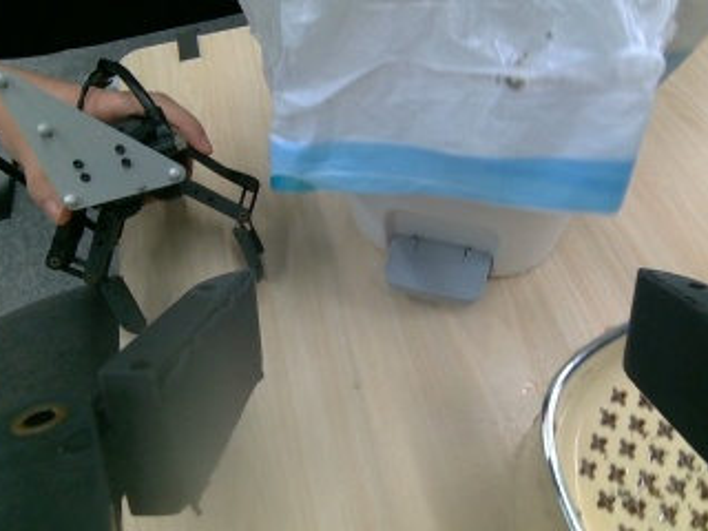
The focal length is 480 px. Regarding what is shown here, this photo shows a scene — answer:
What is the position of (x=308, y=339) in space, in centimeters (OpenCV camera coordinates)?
(-3.0, 5.1, 33.5)

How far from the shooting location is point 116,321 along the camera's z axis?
17.06 inches

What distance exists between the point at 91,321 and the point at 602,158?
0.425m

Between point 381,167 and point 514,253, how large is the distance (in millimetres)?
150

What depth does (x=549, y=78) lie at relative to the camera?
0.144 m

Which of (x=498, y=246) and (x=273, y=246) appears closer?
(x=498, y=246)

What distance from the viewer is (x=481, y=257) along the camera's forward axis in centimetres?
31.8

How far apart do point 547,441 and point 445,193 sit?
0.099m

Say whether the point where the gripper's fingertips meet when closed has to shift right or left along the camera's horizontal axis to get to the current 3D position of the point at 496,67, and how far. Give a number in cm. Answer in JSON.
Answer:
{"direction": "right", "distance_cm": 2.6}

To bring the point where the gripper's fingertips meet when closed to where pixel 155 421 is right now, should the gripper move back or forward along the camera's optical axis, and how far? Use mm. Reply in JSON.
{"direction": "back", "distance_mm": 44}

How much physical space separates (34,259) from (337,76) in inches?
50.69

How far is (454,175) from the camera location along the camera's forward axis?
18.1cm

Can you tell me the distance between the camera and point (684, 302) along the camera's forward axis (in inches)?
3.05

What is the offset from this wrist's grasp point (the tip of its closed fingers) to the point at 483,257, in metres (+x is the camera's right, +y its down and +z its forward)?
(0.068, -0.012, 0.207)

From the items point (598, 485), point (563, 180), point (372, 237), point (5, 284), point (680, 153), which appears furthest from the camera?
point (5, 284)

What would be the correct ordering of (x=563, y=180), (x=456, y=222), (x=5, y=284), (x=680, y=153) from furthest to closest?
(x=5, y=284)
(x=680, y=153)
(x=456, y=222)
(x=563, y=180)

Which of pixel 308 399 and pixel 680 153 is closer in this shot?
pixel 308 399

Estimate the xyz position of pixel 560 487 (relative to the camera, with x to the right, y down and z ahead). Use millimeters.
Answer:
(70, 75, 156)

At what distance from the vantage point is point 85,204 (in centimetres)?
27.0

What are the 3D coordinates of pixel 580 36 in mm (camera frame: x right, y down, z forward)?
(68, -69, 138)

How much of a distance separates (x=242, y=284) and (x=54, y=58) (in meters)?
1.869

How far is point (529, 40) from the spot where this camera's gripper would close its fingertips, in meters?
0.092

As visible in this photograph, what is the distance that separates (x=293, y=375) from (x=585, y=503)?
197mm

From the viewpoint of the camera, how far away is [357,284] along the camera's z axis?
0.352 metres

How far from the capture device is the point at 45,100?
25.2 cm

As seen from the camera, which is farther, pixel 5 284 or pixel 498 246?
pixel 5 284

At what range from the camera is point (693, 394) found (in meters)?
0.076
